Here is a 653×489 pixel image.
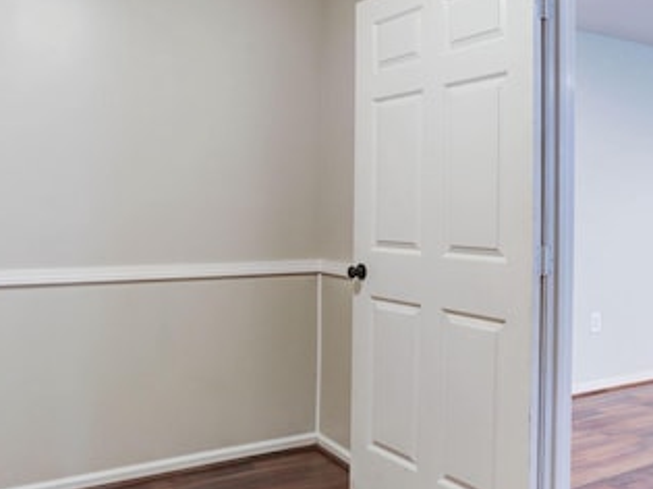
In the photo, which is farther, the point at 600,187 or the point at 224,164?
the point at 600,187

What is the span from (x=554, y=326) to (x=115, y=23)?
2.13 meters

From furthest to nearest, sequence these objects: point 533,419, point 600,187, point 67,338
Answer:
point 600,187 → point 67,338 → point 533,419

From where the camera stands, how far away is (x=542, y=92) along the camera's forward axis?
2.01 meters

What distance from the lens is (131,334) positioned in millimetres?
2959

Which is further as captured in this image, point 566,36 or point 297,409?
point 297,409

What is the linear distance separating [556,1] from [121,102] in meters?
1.79

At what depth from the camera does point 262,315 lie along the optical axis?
10.6 feet

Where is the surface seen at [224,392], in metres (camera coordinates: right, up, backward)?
(-0.46, -0.68, -3.15)

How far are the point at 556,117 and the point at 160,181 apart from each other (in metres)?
1.72

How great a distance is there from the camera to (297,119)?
10.9 ft

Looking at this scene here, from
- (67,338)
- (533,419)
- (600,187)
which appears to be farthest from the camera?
(600,187)

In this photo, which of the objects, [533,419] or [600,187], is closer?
[533,419]

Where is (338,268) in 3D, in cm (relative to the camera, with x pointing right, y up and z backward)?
(6, -11, -320)

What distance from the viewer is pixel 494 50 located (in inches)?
82.4

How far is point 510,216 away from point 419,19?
0.83m

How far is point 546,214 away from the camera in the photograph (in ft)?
6.61

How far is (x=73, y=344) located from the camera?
9.35 ft

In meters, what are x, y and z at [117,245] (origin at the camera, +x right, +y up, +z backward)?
(-0.87, -0.01, -2.93)

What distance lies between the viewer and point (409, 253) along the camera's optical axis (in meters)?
2.46

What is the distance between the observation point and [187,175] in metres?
3.06

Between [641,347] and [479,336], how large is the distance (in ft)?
9.74

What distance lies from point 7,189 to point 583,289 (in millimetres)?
3353
